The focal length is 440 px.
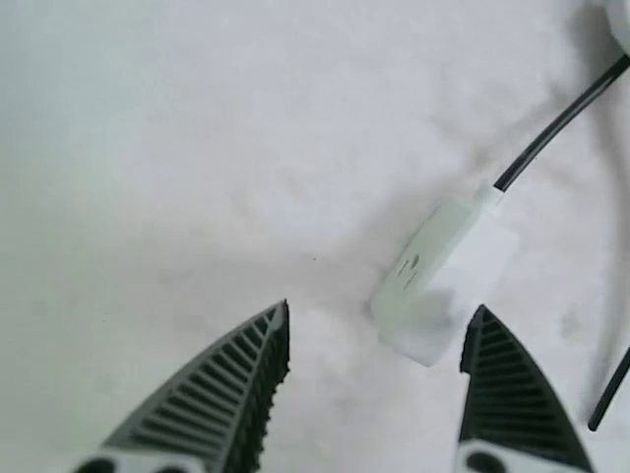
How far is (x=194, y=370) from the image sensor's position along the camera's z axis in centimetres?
9.7

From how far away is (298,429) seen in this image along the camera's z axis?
0.610ft

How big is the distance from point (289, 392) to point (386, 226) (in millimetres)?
79

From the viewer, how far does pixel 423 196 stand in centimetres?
14.8

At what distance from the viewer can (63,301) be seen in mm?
167

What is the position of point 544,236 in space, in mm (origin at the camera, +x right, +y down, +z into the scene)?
(78, 0, 152)

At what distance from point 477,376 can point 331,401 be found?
0.10 meters

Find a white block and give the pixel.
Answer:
[449,286]

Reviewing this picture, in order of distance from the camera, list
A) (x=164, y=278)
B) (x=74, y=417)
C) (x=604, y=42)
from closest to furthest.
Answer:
(x=604, y=42) < (x=164, y=278) < (x=74, y=417)

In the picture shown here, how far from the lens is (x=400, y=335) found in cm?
14.9

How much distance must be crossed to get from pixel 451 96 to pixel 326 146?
4.1cm

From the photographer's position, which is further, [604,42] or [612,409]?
[612,409]

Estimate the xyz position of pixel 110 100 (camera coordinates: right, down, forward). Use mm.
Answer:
(-64, -43, 140)

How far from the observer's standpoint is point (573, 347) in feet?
0.55

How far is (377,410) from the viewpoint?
18.1 cm

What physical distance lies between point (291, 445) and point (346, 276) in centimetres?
8.3

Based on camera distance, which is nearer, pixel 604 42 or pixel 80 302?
pixel 604 42

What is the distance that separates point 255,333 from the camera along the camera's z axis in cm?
11.1
